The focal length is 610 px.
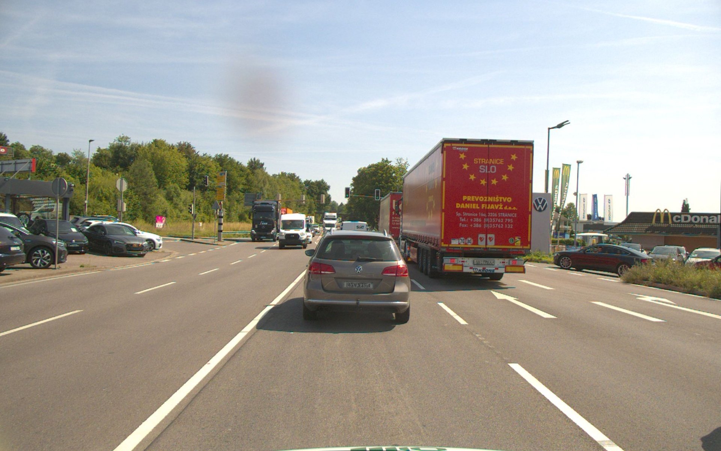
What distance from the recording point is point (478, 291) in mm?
15501

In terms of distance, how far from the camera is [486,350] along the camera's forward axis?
785 centimetres

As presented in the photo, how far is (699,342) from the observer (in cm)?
864

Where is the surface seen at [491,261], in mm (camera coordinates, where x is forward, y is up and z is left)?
(17104, -1051, -3533)

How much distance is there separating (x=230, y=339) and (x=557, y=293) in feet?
32.5

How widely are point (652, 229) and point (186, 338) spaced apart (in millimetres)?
49322

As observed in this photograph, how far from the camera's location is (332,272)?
8947 mm

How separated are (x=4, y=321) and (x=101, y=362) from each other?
437 centimetres

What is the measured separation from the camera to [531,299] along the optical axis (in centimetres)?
1374

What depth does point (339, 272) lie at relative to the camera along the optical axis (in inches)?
355

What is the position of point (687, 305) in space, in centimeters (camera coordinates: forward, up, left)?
(1322, -173, -699)

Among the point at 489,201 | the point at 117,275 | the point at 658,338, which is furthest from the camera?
the point at 117,275

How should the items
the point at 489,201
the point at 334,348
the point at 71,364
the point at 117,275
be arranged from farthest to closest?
the point at 117,275
the point at 489,201
the point at 334,348
the point at 71,364

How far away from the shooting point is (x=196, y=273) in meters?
21.0

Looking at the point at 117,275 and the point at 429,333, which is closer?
the point at 429,333

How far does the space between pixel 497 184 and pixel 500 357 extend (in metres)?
9.97

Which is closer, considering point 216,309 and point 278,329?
point 278,329

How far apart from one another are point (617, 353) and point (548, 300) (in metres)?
6.06

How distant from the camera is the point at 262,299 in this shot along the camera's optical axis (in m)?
13.0

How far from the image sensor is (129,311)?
11.2 meters

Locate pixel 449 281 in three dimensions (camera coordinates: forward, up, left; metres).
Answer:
(18.28, -1.72, -2.51)

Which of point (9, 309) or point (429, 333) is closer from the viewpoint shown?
point (429, 333)

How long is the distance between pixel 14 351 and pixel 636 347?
803cm
